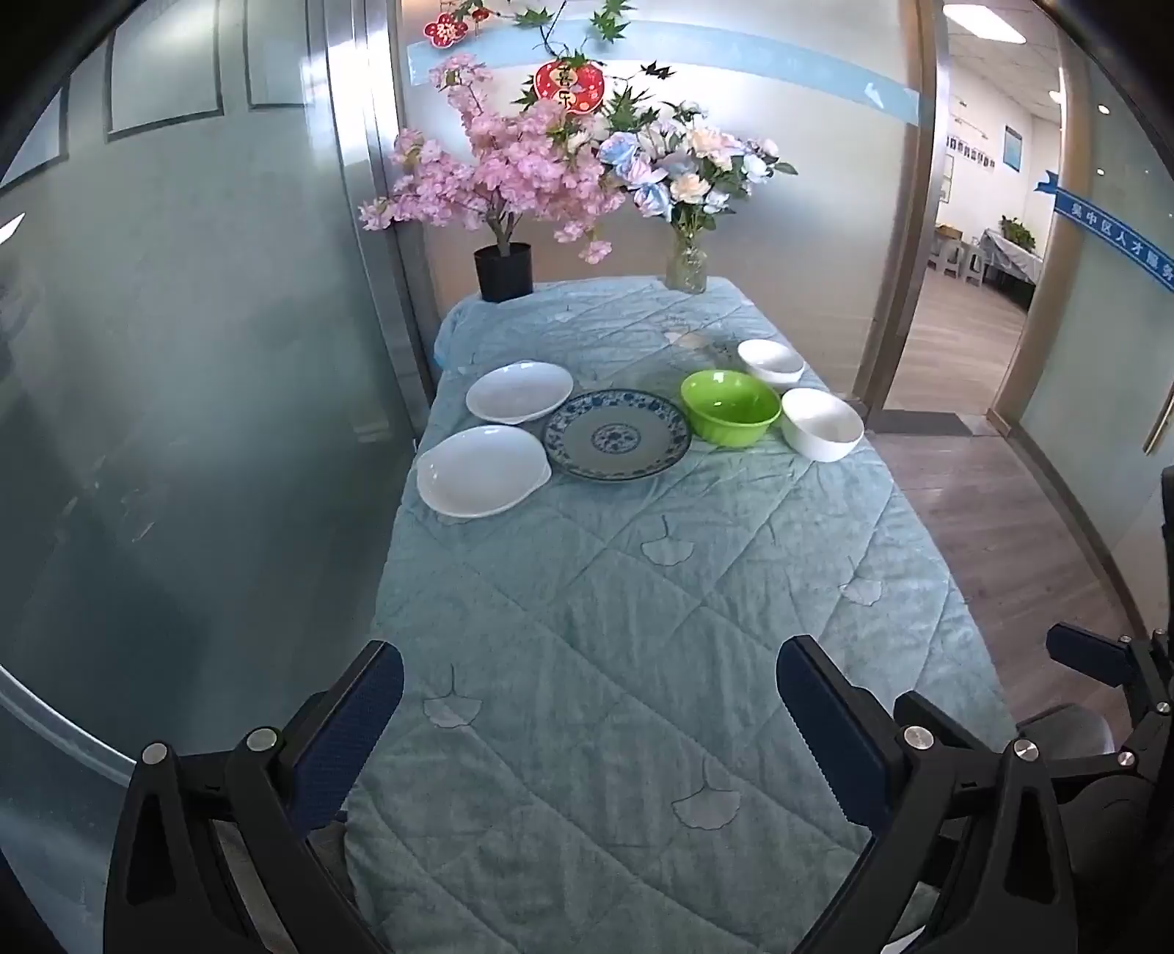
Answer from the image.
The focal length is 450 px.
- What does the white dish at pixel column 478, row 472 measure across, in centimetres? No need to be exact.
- around 15 cm
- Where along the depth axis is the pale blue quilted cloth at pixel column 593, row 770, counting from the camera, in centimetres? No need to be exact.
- around 29 cm
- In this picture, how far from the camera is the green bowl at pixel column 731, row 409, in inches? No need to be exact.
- around 22 in
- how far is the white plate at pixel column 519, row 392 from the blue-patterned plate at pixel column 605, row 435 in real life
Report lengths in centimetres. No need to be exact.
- around 16 cm
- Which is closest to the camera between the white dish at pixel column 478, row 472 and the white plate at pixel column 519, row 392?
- the white dish
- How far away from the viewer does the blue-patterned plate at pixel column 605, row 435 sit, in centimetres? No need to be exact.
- around 55 cm
